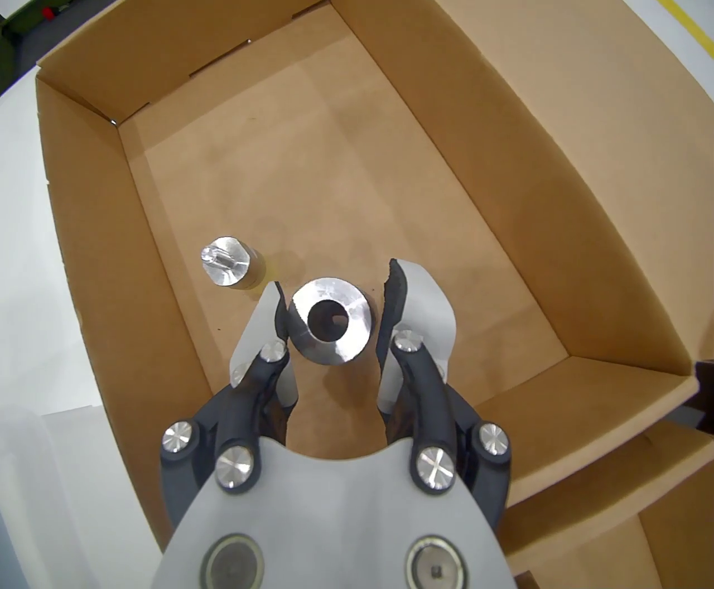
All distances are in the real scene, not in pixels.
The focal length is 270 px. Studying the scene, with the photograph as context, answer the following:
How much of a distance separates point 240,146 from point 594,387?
248 mm

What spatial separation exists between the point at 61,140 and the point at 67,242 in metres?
0.08

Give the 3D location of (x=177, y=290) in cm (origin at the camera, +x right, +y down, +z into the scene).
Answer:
(-11.8, 0.5, 18.1)

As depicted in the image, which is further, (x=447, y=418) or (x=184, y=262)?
(x=184, y=262)

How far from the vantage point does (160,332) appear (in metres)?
0.15

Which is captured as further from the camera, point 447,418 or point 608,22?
point 608,22

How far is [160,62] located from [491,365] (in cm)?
30.6

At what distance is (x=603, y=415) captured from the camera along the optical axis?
9.1 centimetres

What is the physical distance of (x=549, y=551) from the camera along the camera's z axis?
78 mm

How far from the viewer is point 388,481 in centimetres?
5.5

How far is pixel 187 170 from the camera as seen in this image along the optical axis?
0.19 m

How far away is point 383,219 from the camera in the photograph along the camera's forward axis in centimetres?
16.7

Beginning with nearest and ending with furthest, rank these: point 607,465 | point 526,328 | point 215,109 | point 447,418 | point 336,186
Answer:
point 447,418, point 607,465, point 526,328, point 336,186, point 215,109

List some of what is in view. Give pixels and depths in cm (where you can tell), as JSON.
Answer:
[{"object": "small hex-headed stud", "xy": [226, 261], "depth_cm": 12.9}, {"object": "metal ring", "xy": [332, 320]}]

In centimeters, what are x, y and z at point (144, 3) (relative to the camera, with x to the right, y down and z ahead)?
(-12.9, -17.7, 14.9)

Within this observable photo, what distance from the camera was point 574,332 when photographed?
13.0 cm

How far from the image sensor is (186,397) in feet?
0.48

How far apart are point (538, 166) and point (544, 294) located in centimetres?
6.9
